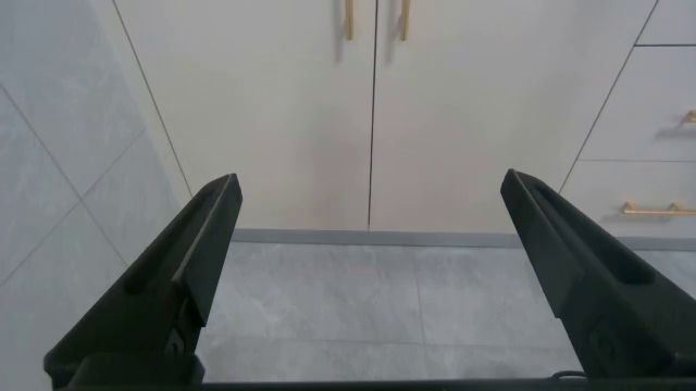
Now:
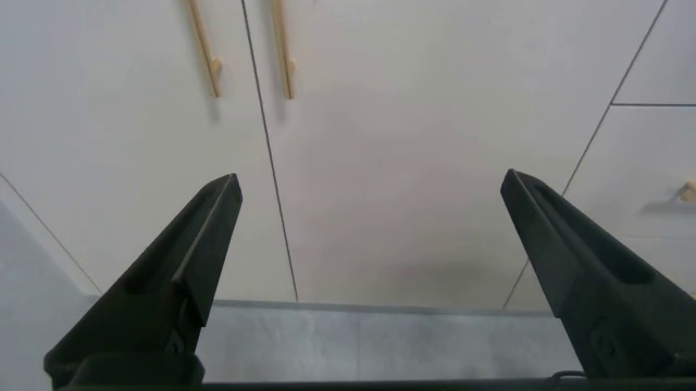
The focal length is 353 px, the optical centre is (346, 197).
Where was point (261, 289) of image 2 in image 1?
[342, 216]
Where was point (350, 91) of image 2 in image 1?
[446, 35]
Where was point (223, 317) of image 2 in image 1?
[299, 253]
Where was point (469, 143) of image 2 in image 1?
[524, 76]
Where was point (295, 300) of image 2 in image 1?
[366, 229]
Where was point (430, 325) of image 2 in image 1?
[473, 254]
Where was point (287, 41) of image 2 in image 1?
out of view
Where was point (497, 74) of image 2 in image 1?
[549, 21]
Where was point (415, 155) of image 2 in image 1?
[485, 87]
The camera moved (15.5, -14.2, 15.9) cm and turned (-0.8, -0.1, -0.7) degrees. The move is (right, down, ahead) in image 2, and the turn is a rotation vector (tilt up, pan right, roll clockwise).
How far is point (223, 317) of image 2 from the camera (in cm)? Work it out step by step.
Match in image 1: (299, 253)
Lens distortion: small
With the camera's turn undone = (299, 253) rotated by (0.8, 0.1, 0.7) degrees = (299, 247)
Shift in x = 299 - 223 = 76 px
Pixels from centre = 299 - 346 = -47 px
Depth = (focal length · move right - pixels from centre · move ahead) / shift = (353 · 15.5 - (-47) · 15.9) / 76 = (5471.5 - (-747.3)) / 76 = 6218.8 / 76 = 81.8 cm
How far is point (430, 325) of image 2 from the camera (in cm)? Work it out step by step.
Match in image 1: (473, 254)
Lens distortion: small
With the camera's turn undone = (473, 254) rotated by (0.8, 0.1, 0.7) degrees = (473, 251)
Shift in y = 251 - 325 = -74 px
Pixels from centre = 251 - 197 = 54 px
Depth = (focal length · move down - pixels from centre · move ahead) / shift = (353 · (-14.2) - 54 · 15.9) / (-74) = (-5012.6 - 858.6) / (-74) = -5871.2 / (-74) = 79.3 cm
